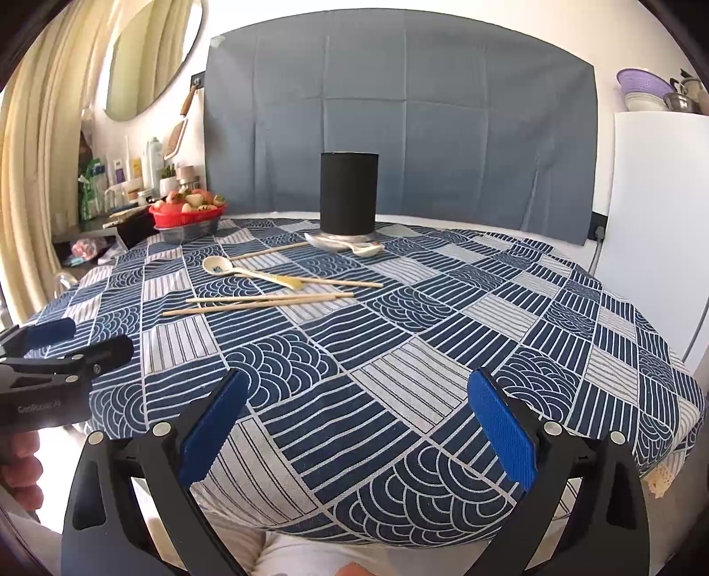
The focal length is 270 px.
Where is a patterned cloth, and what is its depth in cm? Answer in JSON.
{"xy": [358, 438], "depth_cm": 14.2}
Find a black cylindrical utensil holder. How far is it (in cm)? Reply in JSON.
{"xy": [348, 174], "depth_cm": 42.7}
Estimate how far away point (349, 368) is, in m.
0.196
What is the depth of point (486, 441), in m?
0.135
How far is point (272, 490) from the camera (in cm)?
10.8
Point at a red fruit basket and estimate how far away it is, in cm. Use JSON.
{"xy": [163, 220], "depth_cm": 42.2}
